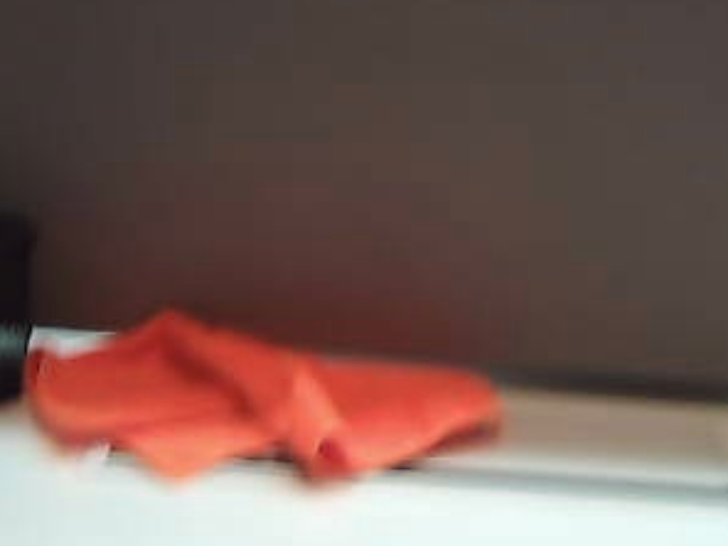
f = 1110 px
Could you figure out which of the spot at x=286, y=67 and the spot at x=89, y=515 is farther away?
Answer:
spot at x=286, y=67
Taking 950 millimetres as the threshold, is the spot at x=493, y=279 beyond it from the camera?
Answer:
no
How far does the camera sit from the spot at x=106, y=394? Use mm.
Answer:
707
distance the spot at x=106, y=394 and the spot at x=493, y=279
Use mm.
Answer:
257
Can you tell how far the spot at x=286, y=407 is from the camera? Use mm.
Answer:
663
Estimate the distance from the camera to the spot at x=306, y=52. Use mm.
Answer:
703
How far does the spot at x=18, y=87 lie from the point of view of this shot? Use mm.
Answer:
724
